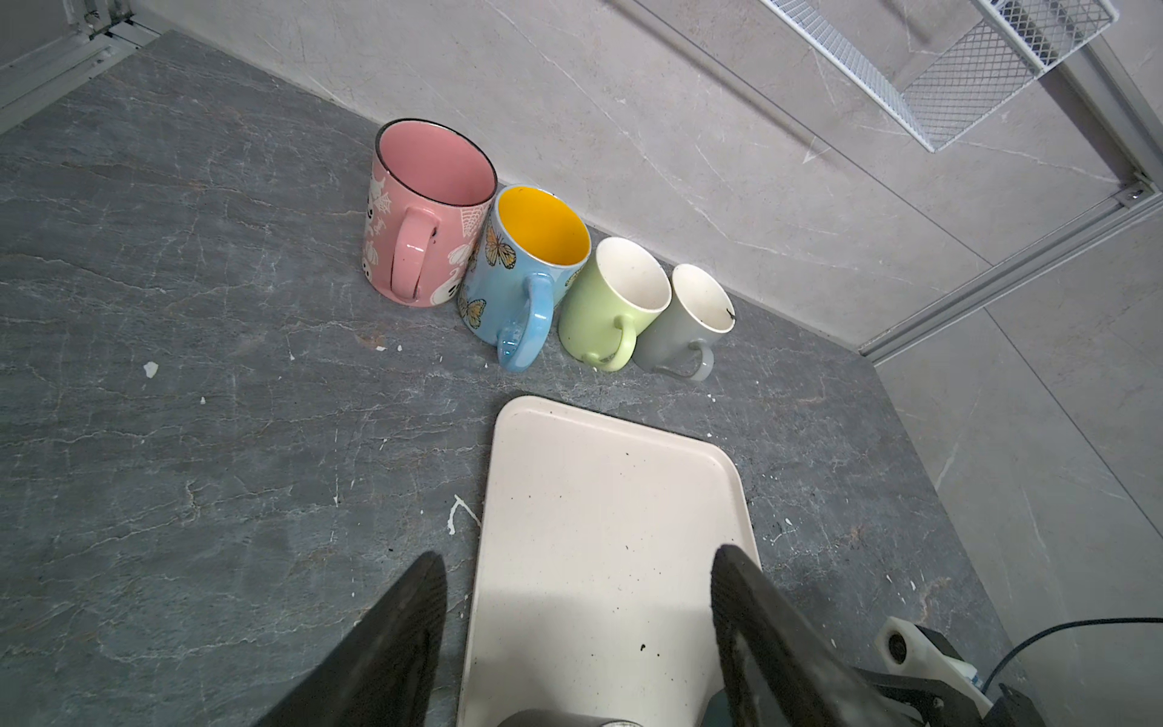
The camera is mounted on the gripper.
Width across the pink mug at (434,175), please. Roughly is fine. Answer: 8 centimeters
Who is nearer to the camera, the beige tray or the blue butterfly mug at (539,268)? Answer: The blue butterfly mug
